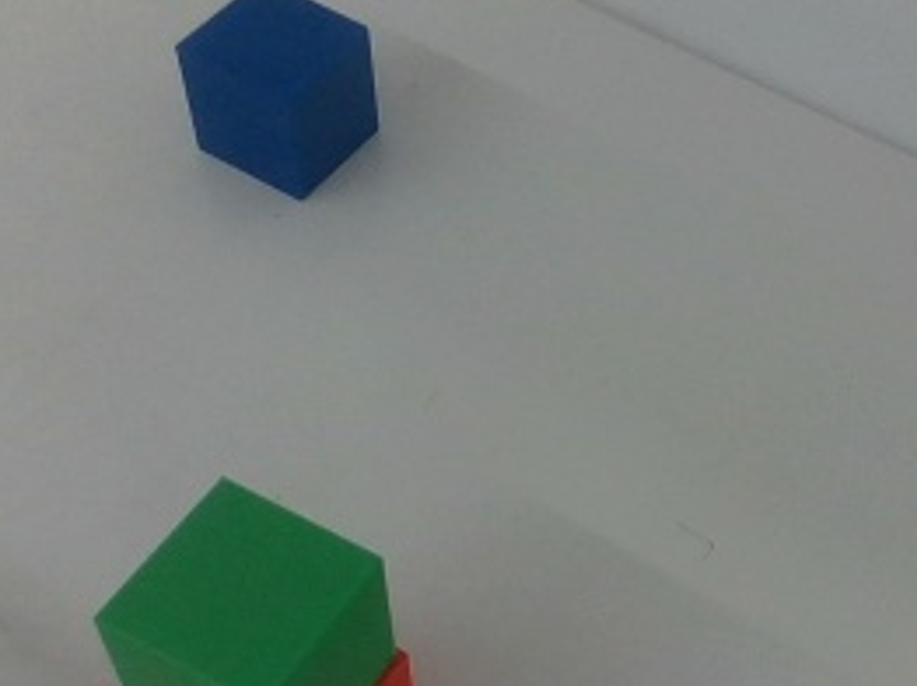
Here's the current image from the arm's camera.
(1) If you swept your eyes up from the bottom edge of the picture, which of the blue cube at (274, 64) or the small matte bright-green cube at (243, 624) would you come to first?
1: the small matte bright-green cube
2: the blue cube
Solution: 1
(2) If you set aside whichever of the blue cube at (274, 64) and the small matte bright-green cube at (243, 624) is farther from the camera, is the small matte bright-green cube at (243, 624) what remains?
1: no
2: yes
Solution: 2
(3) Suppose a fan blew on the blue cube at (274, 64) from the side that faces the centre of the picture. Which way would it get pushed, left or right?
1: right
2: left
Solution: 2
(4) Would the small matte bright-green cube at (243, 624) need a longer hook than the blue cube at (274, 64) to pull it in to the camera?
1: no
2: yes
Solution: 1
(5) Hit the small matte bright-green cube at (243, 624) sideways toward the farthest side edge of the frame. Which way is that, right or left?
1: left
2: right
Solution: 2
